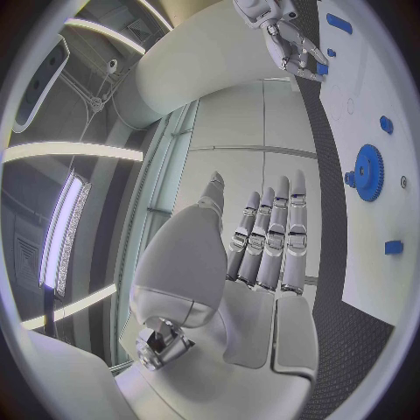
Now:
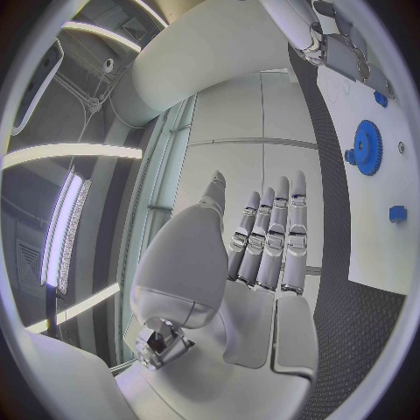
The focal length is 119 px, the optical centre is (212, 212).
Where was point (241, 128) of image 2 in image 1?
[242, 135]
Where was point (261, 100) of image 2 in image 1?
[262, 108]
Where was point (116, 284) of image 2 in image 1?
[113, 285]
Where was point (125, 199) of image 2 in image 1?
[125, 200]
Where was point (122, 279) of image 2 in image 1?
[120, 279]
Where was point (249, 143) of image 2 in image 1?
[250, 150]
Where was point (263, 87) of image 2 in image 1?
[265, 95]
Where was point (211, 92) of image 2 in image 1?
[213, 98]
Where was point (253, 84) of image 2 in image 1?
[255, 92]
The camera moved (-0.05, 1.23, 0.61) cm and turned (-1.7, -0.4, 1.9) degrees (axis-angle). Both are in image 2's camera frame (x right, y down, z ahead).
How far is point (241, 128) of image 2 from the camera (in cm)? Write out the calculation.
Same point in image 1: (242, 135)
Lens distortion: too large to triangulate
Estimated depth ≈ 108.7 cm
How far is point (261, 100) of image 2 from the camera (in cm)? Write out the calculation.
Same point in image 1: (262, 108)
Lens distortion: too large to triangulate
Estimated depth ≈ 102.8 cm
